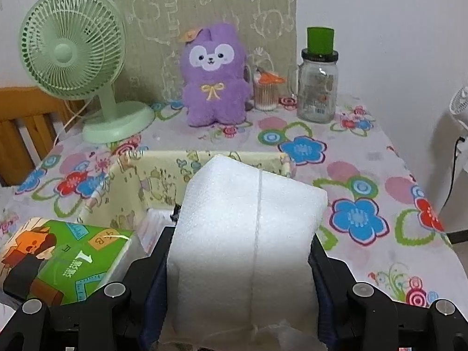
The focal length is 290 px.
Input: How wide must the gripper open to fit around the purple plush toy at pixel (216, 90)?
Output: 12.0 centimetres
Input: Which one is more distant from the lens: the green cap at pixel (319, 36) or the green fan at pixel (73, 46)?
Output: the green cap
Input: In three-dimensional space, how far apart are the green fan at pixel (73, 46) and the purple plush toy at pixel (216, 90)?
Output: 27.6 centimetres
